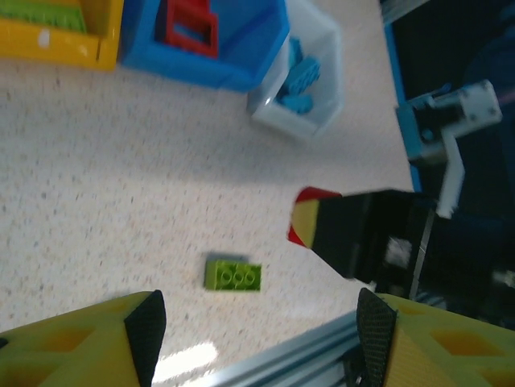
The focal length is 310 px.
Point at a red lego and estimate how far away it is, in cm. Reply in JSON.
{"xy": [191, 26], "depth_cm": 37.3}
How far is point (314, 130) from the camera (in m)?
0.452
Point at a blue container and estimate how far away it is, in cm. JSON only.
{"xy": [253, 26], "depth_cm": 36.3}
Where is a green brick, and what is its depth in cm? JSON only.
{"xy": [224, 274], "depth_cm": 33.9}
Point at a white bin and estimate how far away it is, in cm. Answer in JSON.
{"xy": [319, 32], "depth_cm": 47.5}
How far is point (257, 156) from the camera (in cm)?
42.6
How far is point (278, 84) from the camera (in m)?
0.376
